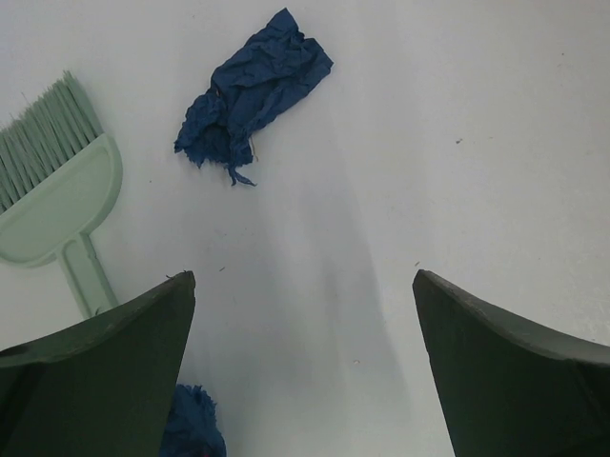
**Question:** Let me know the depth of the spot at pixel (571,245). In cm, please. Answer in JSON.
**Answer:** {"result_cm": 18.0}

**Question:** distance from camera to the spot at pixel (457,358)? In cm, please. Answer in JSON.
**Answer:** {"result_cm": 10.4}

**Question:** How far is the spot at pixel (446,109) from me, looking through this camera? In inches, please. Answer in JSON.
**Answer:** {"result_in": 8.2}

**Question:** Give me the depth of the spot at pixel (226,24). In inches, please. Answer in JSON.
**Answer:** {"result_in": 10.2}

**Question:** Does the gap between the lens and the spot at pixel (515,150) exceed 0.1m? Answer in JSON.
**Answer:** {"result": true}

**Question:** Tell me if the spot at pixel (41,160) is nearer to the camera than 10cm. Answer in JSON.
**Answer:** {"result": false}

